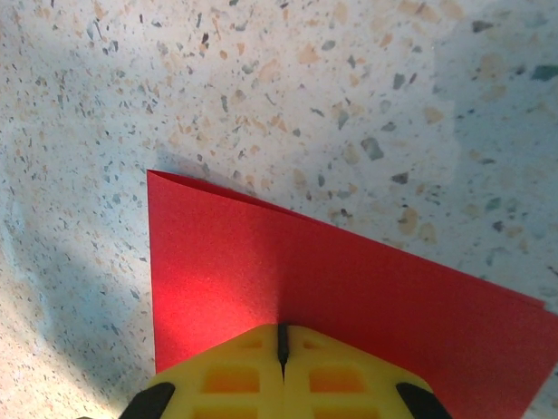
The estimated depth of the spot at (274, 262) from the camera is 8.6 cm.
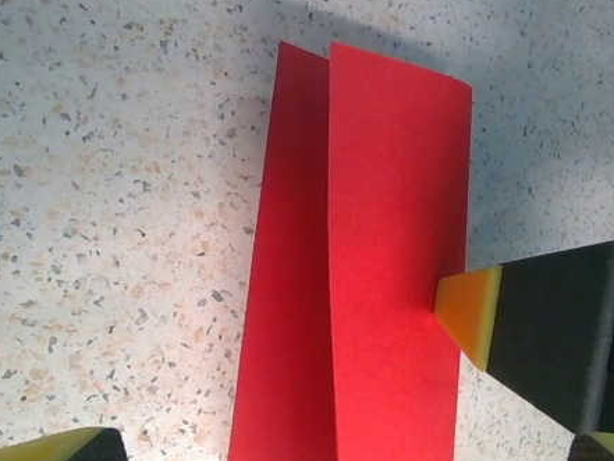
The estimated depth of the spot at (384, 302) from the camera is 20.0 cm.
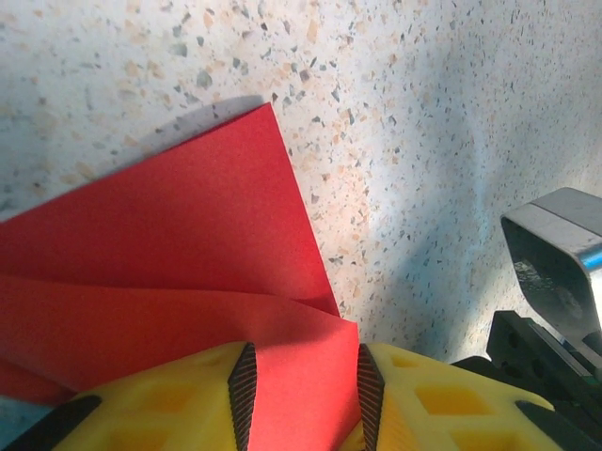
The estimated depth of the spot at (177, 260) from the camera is 7.7 cm.
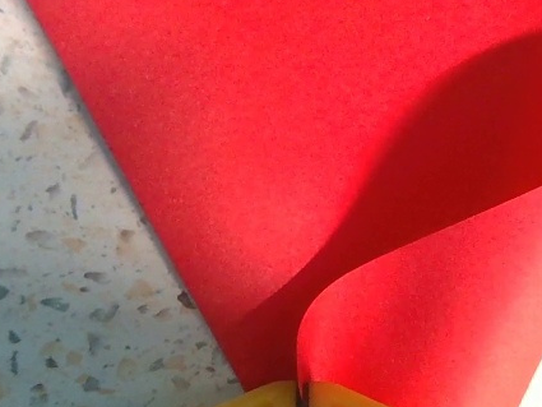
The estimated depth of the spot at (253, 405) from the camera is 7.8 cm.
